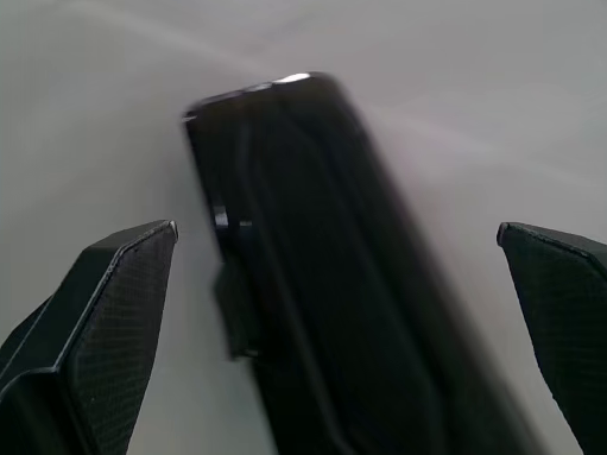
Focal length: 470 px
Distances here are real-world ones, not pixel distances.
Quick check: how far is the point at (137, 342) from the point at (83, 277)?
16 millimeters
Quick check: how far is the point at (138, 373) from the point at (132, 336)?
8 millimeters
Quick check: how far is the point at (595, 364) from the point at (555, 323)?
11 millimeters
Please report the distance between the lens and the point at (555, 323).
86 millimeters
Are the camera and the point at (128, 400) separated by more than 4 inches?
nope
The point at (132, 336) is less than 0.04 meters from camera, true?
nope
